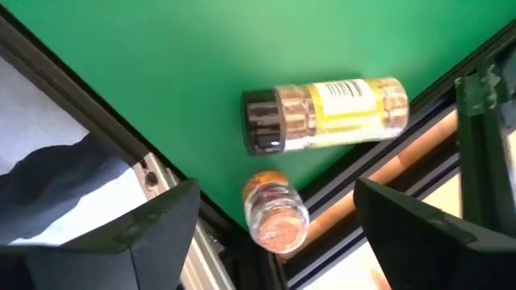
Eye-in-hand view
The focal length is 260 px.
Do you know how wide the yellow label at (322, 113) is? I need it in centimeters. 4.9
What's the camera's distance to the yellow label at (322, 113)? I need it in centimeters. 17.5
